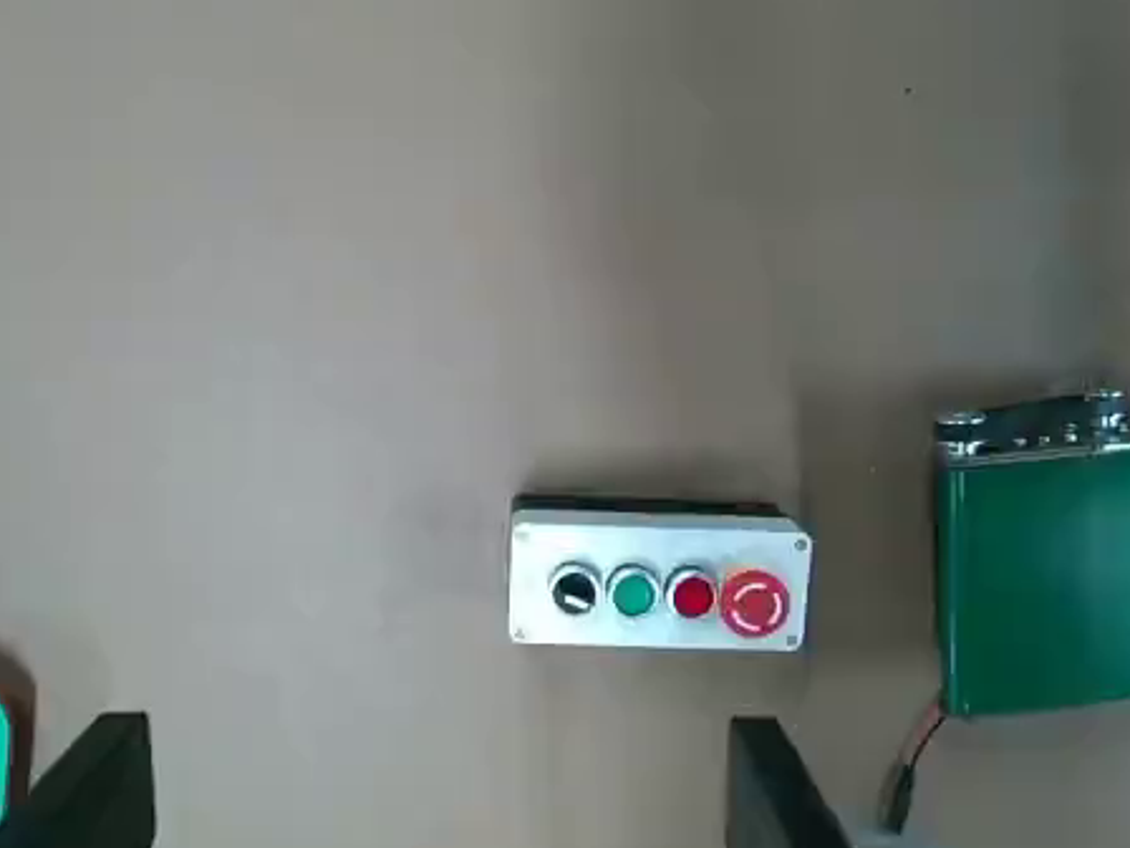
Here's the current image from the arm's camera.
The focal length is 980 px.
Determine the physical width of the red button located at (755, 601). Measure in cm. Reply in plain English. Measured across, the red button located at (755, 601) comes to 4 cm.
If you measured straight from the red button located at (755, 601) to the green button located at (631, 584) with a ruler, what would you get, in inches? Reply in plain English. The actual distance between the red button located at (755, 601) and the green button located at (631, 584) is close to 3 in.
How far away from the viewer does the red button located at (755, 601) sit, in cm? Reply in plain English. Measured from the camera, the red button located at (755, 601) is 54 cm away.
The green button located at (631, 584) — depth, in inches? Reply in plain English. The camera sees the green button located at (631, 584) at a depth of 22 in.
